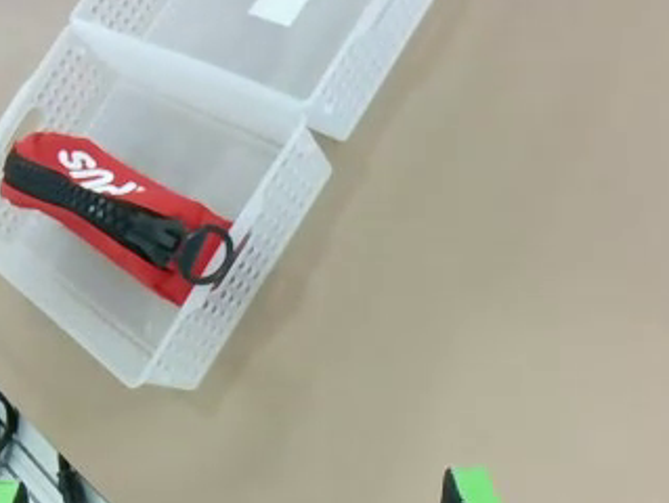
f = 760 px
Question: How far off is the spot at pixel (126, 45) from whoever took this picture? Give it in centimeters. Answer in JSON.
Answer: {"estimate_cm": 59.4}

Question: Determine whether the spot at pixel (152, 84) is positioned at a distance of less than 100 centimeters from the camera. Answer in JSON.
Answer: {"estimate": true}

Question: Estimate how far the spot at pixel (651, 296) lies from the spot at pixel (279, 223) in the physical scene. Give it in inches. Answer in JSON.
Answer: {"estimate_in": 9.8}

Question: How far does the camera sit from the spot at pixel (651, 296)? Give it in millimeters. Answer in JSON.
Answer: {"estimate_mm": 436}

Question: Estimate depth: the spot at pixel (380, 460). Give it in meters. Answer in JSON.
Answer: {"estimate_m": 0.467}

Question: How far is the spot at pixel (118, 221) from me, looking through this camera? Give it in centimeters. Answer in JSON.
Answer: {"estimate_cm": 49.5}

